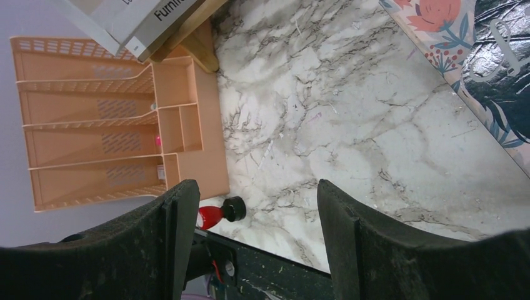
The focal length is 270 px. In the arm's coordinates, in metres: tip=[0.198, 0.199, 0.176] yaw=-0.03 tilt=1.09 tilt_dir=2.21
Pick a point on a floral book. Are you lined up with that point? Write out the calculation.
Floral book: pixel (470, 34)
Where the gripper would land if lowered straight down: (397, 159)
Error right in the image ≈ 0.069 m
Error up in the image ≈ 0.084 m
Image right, in the arm's axes = (cos(yaw), sin(yaw)) = (cos(-0.03), sin(-0.03)) = (1.000, -0.030)
Image up, in the arm's axes = (-sin(yaw), cos(yaw)) = (0.030, 1.000)
Move = error right × image right + error up × image up = 0.069 × (1.000, -0.030) + 0.084 × (0.030, 1.000) = (0.072, 0.082) m
Target = tip + move = (0.198, 0.199) + (0.072, 0.082) = (0.270, 0.281) m
Length of the move = √(0.072² + 0.082²) = 0.109 m
Lined up (within 0.02 m)? 0.109 ≥ 0.02, so no
